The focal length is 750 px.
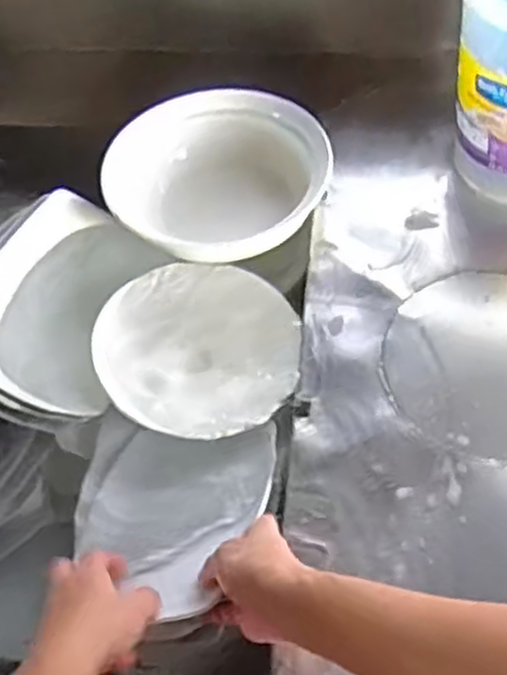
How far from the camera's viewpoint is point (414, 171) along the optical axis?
79.0 centimetres

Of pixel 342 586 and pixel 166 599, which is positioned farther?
pixel 166 599

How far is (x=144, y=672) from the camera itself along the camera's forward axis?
1.769ft

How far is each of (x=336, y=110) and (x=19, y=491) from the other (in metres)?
0.51

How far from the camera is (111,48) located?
3.170 ft

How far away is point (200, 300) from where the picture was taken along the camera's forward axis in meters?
0.75

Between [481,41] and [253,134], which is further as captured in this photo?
[253,134]

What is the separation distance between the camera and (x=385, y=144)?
80.9cm

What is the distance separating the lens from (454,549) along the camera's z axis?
1.861 feet

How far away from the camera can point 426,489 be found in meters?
0.60

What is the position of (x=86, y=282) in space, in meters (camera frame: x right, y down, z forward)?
(-0.169, -0.055, 0.781)

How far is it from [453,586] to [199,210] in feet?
1.55

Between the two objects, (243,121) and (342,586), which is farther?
(243,121)

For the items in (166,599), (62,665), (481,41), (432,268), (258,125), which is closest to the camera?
(62,665)

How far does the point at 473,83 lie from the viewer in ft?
2.23

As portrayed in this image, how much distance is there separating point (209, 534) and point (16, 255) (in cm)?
32.5

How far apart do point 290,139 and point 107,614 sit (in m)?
0.51

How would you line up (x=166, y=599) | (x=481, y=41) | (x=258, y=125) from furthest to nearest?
1. (x=258, y=125)
2. (x=481, y=41)
3. (x=166, y=599)

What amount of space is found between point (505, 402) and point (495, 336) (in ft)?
0.22

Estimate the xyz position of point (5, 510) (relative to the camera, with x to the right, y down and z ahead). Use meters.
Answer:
(-0.216, 0.152, 0.662)

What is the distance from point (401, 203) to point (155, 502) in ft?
1.26

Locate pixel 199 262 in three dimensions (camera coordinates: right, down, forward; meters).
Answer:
(-0.053, -0.075, 0.761)

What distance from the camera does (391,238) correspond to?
0.74m
